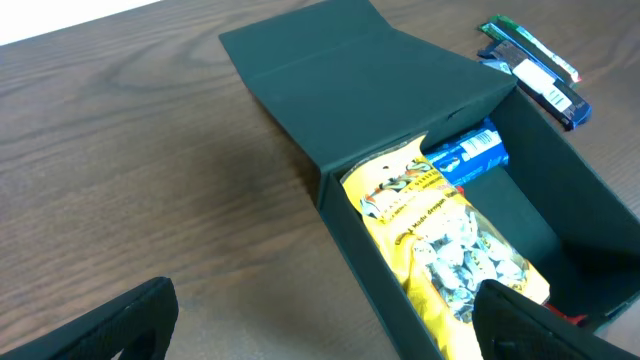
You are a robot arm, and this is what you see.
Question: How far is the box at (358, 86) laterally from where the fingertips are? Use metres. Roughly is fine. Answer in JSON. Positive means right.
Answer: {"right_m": 0.04}

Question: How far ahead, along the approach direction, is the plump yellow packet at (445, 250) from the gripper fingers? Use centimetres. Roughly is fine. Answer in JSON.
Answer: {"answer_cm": 12}

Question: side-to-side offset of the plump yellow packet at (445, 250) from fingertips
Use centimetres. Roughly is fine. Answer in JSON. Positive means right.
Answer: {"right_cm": 9}

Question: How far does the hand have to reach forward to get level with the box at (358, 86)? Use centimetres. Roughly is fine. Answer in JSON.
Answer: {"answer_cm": 25}

